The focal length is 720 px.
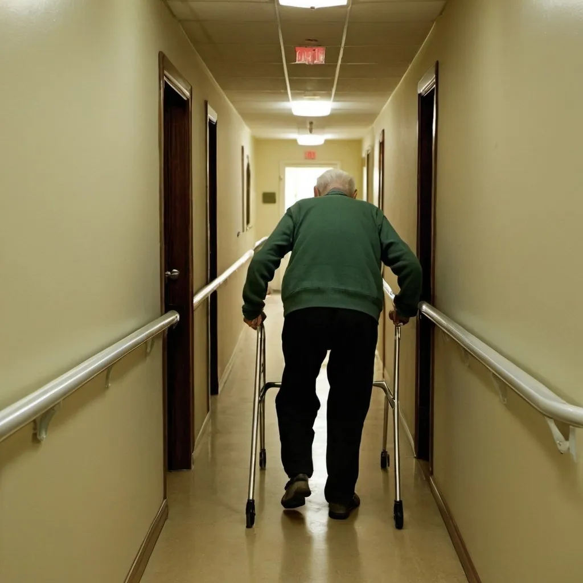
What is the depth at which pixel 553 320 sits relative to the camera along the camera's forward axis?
1730mm

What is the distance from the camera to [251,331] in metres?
8.70

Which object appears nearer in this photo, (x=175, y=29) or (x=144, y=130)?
(x=144, y=130)

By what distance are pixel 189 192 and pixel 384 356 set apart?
2.95 metres

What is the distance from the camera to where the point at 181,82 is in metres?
3.58

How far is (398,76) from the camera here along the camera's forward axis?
5.04 metres

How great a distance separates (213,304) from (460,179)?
9.01 ft

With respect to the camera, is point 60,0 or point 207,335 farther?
point 207,335

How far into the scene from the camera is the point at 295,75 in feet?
16.8

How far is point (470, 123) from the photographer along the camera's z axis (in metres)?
2.73

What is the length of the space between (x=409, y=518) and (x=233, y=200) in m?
4.08

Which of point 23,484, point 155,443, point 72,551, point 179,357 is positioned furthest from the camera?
point 179,357

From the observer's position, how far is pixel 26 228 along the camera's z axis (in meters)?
1.58

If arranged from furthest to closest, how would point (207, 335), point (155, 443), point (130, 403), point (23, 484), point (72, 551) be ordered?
point (207, 335) > point (155, 443) > point (130, 403) > point (72, 551) > point (23, 484)

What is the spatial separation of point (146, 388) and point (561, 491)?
167 centimetres

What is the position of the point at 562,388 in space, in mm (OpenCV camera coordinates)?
(623, 223, 1654)

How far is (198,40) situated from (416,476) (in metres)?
2.65

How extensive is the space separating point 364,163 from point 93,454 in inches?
316

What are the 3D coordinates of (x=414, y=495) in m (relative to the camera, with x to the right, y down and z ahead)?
(0.60, 0.99, 3.51)

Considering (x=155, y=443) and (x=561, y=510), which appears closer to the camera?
(x=561, y=510)

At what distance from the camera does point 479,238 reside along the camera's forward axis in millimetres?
2561

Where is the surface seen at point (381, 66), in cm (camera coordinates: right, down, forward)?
(59, -147, 472)

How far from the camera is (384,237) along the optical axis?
126 inches
